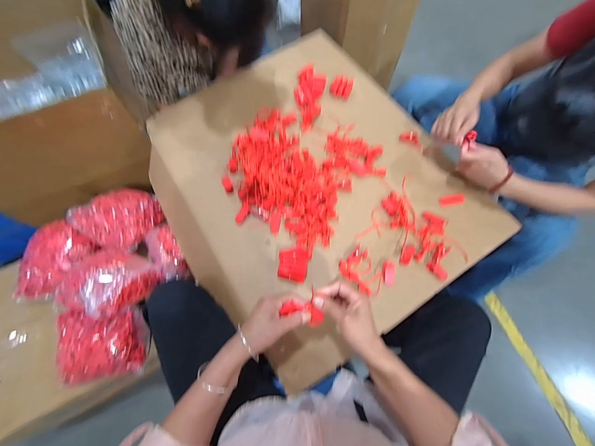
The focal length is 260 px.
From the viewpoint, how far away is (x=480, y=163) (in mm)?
563

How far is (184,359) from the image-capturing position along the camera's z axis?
0.53 metres

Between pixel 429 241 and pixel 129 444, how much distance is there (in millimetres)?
635

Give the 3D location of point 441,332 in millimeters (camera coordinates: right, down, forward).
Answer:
(308, 235, 555)

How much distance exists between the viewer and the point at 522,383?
896mm

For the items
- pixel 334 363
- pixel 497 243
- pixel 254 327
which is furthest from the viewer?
pixel 497 243

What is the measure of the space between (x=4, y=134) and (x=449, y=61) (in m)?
1.81

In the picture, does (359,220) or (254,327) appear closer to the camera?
(254,327)

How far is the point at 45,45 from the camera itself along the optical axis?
36.62 inches

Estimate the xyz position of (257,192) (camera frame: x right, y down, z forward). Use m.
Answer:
(-0.095, -0.071, 0.617)

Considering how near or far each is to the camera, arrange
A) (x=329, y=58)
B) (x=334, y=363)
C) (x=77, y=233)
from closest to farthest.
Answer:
(x=334, y=363), (x=77, y=233), (x=329, y=58)

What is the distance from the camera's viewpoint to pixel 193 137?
2.366 feet

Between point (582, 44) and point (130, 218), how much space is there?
111.9 cm

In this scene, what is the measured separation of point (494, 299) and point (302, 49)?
1127 millimetres

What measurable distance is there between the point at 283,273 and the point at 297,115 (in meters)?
0.45

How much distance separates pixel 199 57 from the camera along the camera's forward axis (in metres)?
0.70

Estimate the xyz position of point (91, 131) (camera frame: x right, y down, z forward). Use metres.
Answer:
(-0.607, -0.268, 0.767)

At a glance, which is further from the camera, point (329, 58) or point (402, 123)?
point (329, 58)

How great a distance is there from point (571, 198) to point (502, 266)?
8.49 inches

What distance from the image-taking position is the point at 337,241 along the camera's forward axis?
1.983 feet

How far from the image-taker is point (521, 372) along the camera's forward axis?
2.964 ft

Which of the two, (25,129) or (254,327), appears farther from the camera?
(25,129)

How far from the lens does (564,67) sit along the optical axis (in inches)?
22.47
